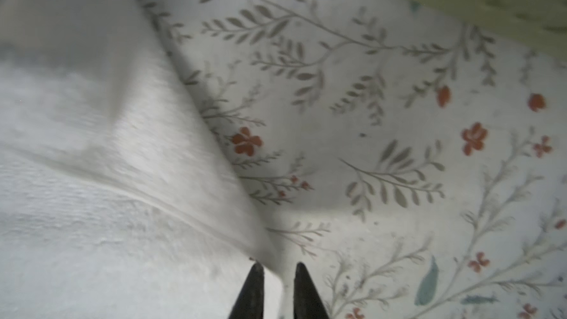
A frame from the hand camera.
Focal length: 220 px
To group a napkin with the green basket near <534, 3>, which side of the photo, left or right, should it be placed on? Right
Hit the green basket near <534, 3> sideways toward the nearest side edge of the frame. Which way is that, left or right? Right
